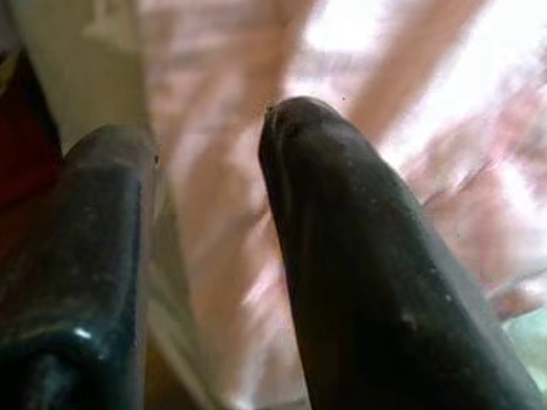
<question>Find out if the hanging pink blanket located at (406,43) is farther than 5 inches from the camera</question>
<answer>yes</answer>
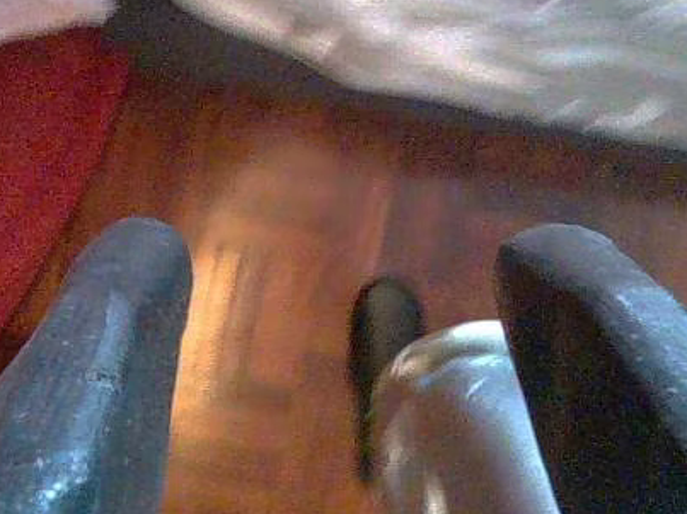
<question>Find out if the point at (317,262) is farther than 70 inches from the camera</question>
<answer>no</answer>
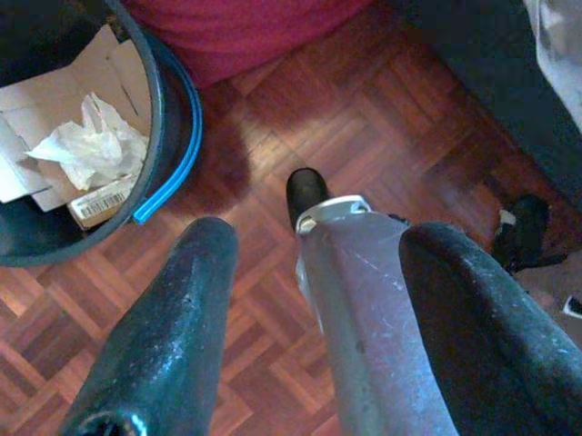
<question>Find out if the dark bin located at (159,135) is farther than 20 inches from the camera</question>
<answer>no</answer>
